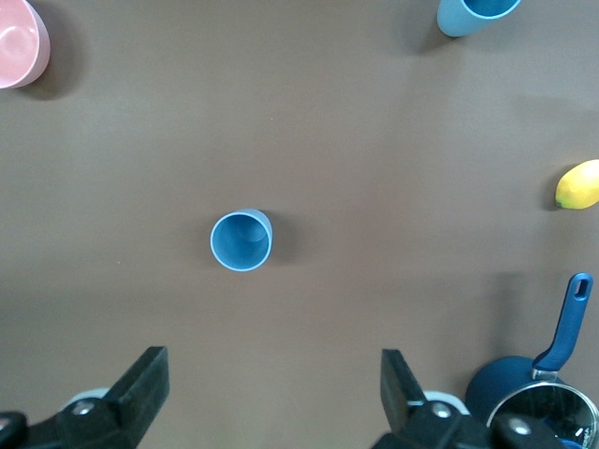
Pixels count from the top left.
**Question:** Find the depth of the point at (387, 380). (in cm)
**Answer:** About 13.4 cm.

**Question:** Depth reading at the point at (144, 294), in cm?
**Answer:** About 59.1 cm.

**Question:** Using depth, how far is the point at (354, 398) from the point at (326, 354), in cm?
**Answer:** About 9.8 cm.

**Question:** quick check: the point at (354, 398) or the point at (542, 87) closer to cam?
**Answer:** The point at (542, 87).

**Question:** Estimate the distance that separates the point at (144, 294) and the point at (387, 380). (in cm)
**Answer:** About 54.4 cm.

